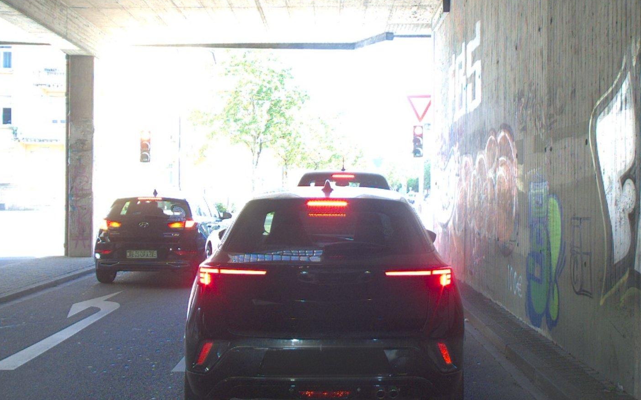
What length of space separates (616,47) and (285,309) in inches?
129

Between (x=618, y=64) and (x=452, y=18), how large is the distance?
26.4 feet

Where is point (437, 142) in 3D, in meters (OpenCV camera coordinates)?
(2.45, -1.15, 15.32)

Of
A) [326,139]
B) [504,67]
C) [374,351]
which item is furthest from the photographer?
[326,139]

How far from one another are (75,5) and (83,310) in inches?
262

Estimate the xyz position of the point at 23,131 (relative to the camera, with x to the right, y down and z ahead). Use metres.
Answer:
(-18.84, -4.18, 48.00)

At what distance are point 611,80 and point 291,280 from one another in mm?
3181

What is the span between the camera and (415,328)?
444cm

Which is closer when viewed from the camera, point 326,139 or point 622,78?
point 622,78

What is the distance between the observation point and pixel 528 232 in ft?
27.0

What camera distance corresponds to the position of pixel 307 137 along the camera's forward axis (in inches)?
2410

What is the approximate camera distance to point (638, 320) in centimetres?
523

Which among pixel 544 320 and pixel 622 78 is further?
pixel 544 320

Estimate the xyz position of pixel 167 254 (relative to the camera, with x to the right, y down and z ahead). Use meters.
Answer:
(-2.40, 0.81, 11.73)

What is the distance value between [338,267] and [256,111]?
55202 mm

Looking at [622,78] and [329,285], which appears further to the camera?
[622,78]

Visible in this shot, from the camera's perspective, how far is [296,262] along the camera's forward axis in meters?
4.32

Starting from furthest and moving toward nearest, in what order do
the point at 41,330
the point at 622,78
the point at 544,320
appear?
the point at 41,330
the point at 544,320
the point at 622,78

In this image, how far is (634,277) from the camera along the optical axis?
5.31 meters

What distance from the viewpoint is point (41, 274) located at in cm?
1249

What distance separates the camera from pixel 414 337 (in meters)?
4.27

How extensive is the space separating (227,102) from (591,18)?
5222 centimetres

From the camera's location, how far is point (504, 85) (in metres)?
9.32
